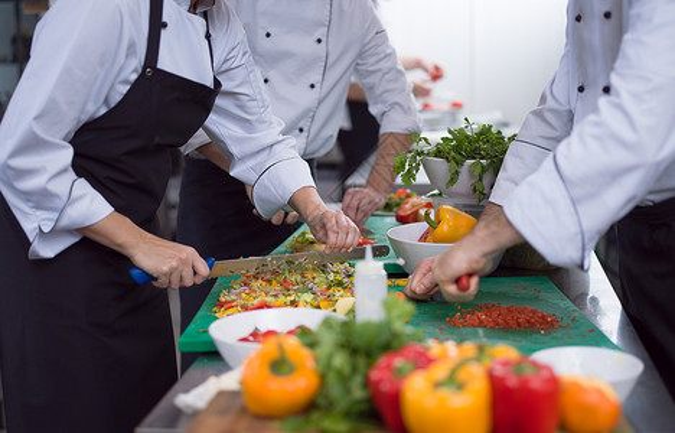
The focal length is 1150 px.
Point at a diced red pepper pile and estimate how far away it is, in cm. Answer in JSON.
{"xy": [505, 318], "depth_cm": 161.6}
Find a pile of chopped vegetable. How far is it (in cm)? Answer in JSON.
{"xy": [287, 289], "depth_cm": 177.8}
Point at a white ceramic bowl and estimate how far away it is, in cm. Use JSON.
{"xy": [263, 322], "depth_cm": 155.2}
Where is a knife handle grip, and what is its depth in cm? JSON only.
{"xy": [147, 277], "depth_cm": 170.7}
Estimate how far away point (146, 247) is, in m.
1.718
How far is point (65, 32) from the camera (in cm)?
164.5
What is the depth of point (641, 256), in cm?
171.3
